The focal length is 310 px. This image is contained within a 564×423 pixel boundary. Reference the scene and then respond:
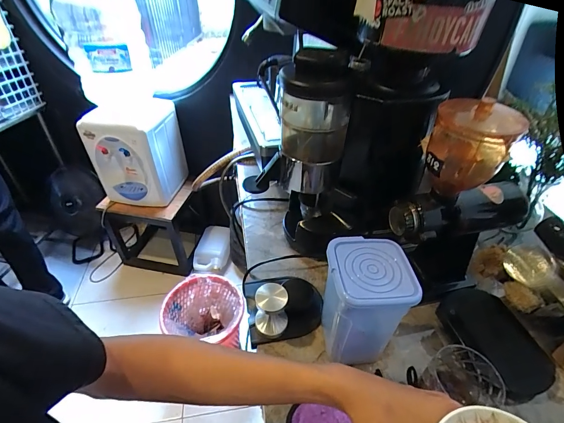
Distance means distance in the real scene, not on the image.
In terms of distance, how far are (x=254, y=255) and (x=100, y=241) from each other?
1.595 meters

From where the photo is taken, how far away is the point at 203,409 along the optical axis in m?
1.237

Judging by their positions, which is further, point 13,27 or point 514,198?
point 13,27

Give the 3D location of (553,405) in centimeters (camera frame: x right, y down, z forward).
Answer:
(40.4, 28.8, 45.4)

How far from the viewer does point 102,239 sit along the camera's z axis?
1890 mm

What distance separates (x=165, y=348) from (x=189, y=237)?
1.772 metres

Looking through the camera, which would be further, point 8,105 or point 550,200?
point 8,105

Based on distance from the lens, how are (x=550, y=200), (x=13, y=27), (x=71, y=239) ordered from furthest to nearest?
1. (x=71, y=239)
2. (x=13, y=27)
3. (x=550, y=200)

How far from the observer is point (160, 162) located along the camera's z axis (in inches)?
55.37

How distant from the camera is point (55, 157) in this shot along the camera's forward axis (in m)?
1.589

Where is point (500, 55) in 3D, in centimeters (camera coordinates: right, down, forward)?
(45.5, -32.5, 63.8)

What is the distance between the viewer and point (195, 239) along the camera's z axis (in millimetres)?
2029

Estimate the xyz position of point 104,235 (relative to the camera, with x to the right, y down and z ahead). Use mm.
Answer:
(-1098, 150, 1891)

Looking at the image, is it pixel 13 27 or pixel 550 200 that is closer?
pixel 550 200

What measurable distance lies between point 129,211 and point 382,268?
1356 millimetres

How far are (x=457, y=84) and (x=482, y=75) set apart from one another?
0.095 meters

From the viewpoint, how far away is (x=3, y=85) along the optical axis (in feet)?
4.145

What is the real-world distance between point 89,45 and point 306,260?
997 millimetres

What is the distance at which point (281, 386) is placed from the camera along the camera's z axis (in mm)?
284

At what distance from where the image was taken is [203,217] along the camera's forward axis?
1.881 metres

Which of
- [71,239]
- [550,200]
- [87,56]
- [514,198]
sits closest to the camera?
[514,198]

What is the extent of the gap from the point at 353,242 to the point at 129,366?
1.001 ft

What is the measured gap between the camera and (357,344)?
1.447 ft
